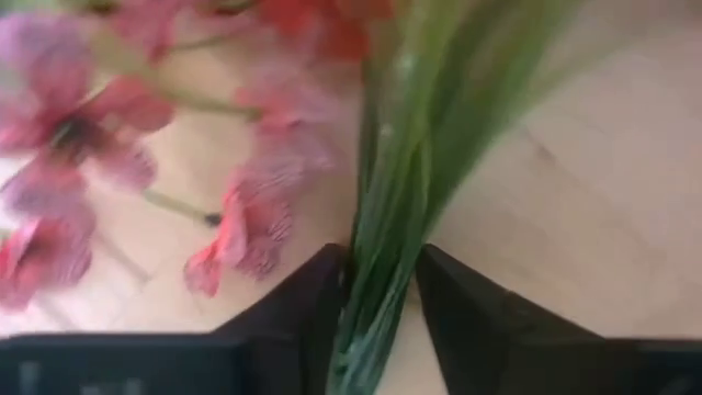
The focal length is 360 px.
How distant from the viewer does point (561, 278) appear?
0.338ft

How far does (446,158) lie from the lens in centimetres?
10.1

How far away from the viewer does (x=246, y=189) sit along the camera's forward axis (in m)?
0.11

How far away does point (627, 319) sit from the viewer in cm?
10.3

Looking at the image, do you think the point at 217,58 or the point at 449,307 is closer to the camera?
the point at 449,307

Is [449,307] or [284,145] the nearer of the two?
[449,307]

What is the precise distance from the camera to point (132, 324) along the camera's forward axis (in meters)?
0.11

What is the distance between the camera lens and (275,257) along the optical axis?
0.11m

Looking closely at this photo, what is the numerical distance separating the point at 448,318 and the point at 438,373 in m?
0.04

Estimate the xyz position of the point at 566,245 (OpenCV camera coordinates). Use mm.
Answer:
(63, 14, 102)

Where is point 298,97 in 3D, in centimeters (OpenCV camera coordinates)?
(-1.4, -2.9, 10.1)

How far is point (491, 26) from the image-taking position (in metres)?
0.10

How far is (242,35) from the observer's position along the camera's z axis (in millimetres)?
101

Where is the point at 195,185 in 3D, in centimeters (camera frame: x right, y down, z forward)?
(-4.7, -0.4, 10.7)

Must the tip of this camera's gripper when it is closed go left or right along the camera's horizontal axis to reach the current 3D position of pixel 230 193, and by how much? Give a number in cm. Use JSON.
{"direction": "left", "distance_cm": 4.6}

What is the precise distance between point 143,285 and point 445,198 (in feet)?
0.32

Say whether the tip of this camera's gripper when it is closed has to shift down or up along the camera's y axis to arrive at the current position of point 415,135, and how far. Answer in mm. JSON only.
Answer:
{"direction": "up", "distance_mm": 36}

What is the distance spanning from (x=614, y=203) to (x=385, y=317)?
0.07m

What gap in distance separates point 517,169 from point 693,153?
49mm

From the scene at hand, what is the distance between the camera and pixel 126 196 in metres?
0.11

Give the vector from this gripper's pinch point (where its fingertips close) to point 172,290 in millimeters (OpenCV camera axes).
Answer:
(-66, 10, 1)

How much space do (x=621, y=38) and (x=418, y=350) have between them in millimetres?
106

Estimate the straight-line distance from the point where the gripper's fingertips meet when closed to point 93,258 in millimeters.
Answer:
91

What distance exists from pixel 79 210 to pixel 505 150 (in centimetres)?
12.9

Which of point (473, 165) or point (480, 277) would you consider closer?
point (480, 277)
